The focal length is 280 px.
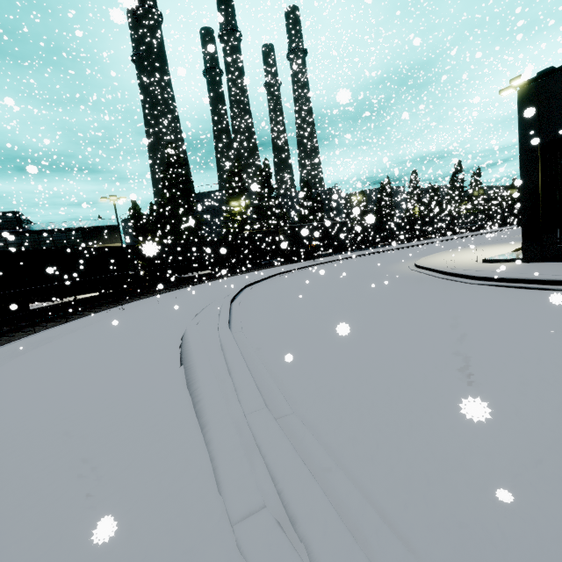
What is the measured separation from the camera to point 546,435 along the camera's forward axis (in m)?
3.21

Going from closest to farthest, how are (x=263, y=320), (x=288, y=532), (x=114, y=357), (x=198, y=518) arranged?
(x=288, y=532)
(x=198, y=518)
(x=114, y=357)
(x=263, y=320)

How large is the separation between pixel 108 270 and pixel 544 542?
27506 mm

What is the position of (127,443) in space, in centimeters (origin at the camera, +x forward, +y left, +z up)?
(364, 199, -211)

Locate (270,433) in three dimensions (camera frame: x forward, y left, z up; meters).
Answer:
(3.46, 0.14, -1.88)

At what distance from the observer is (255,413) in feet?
12.9

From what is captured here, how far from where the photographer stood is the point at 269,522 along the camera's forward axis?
233cm

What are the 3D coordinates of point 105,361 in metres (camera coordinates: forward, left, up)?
(7.10, 4.43, -2.03)

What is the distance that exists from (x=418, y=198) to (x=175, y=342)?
279 feet

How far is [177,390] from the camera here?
16.3 ft

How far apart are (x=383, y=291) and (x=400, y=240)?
41083 mm

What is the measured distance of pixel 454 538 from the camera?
229 centimetres

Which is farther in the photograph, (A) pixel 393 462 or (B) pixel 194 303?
(B) pixel 194 303

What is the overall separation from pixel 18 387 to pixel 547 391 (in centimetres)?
979

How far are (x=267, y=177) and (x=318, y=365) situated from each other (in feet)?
149

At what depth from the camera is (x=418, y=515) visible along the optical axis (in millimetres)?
2510

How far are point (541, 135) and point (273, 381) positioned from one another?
15.7 m

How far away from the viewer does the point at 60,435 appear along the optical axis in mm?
4043

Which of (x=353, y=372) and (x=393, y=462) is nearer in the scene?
(x=393, y=462)

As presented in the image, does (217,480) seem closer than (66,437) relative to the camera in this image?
Yes

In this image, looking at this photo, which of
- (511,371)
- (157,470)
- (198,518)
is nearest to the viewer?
(198,518)

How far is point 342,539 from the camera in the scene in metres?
2.11

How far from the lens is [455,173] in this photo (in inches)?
3022
